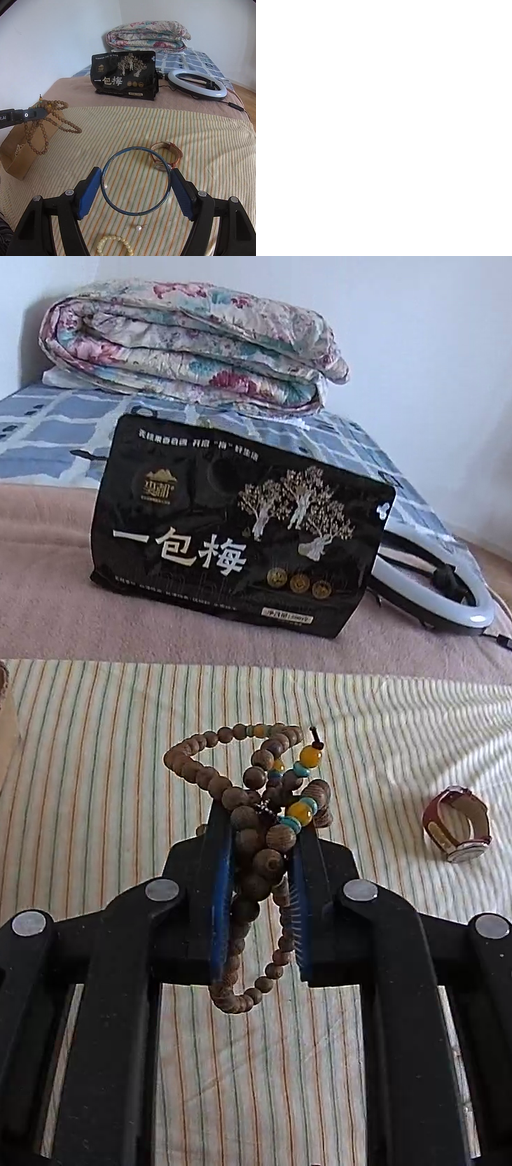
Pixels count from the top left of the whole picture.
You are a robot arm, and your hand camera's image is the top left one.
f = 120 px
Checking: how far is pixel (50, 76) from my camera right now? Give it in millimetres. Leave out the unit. 588
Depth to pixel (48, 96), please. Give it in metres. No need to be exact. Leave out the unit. 0.53
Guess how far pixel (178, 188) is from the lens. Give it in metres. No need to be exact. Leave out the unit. 0.08
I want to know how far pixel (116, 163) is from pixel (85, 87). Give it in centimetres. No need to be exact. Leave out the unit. 41
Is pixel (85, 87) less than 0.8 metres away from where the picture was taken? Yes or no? Yes.
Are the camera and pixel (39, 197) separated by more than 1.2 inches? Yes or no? Yes.
